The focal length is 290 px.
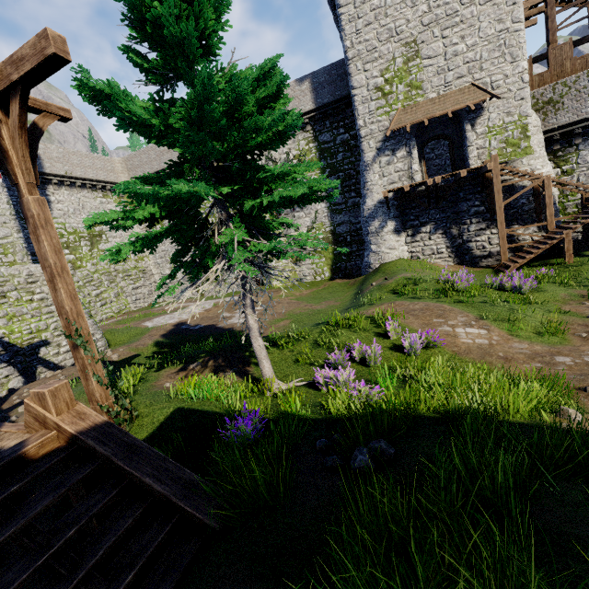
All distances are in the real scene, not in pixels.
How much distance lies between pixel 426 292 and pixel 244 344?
7710 millimetres

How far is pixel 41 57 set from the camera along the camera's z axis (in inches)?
166

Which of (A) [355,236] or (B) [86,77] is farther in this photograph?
(A) [355,236]

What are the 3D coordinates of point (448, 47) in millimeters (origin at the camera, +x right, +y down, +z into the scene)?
(9316, -14933, 17797)

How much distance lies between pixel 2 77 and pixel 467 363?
1075 centimetres

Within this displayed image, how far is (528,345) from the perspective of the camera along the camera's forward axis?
7.93 meters

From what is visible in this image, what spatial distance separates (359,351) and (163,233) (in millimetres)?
5961

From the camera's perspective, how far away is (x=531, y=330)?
8.66 m

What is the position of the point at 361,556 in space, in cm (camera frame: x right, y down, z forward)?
(46, 182, 205)

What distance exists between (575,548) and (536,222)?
21.4m

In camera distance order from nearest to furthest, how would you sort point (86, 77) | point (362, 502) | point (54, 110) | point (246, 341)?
point (362, 502) → point (86, 77) → point (54, 110) → point (246, 341)

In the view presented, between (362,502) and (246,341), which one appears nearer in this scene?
(362,502)

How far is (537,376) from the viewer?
648 centimetres

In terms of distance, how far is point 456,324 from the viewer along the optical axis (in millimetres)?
9422

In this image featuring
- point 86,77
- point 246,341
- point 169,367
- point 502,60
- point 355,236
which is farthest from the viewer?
point 355,236

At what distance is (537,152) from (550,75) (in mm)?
5396

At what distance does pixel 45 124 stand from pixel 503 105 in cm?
2240

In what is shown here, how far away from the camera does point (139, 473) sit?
3469 mm

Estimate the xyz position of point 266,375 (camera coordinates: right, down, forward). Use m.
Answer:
(-0.70, 2.02, 7.31)

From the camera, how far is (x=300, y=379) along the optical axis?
803 cm

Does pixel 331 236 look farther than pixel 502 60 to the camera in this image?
Yes

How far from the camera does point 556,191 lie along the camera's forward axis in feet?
58.9

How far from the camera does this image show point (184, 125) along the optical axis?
17.4ft
